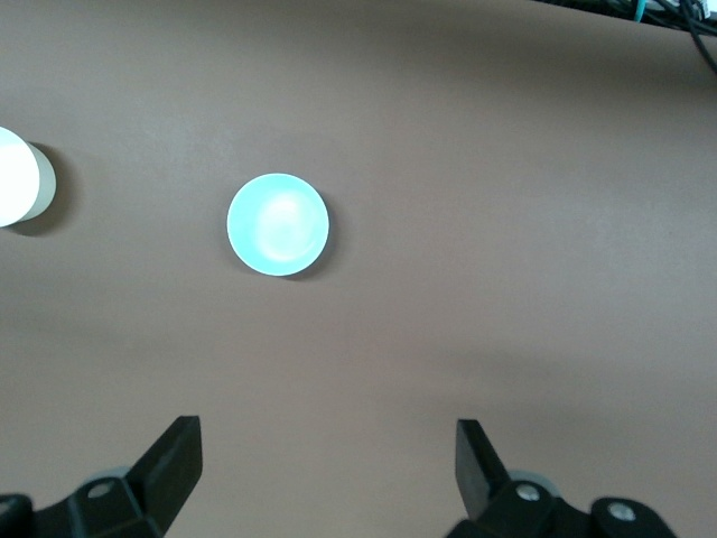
Question: For this image, determine the depth of the surface at 154,86. [metres] Round it. Format: JSON
Answer: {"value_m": 0.54}

Question: Please determine how far apart the surface at 620,315 and the surface at 404,114 are. [metres] Round it. Format: JSON
Answer: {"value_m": 0.38}

Question: At what distance from the camera does the surface at 620,315 appear? [metres] Round it. Format: JSON
Answer: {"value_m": 0.56}

Question: Out of the surface at 694,436 and the surface at 122,506, which one is the farther away? Format: JSON
Answer: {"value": "surface at 694,436"}

Question: I need to know: is the surface at 165,210 over 1 m from the camera? Format: JSON
Answer: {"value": false}

